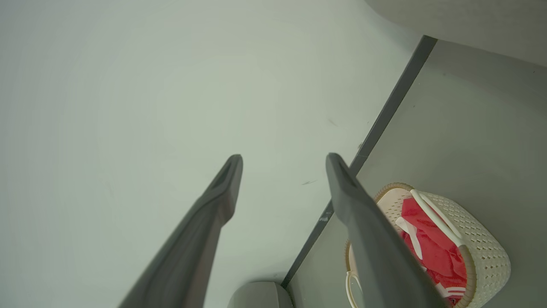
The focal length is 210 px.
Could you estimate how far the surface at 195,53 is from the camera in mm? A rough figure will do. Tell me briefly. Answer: Maybe 462 millimetres.
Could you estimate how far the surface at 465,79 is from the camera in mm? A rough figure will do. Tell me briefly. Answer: Maybe 438 millimetres.
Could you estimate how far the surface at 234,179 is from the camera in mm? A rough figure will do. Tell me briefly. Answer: Maybe 92 millimetres.
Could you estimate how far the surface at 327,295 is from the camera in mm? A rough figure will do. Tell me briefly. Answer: Maybe 842 millimetres.
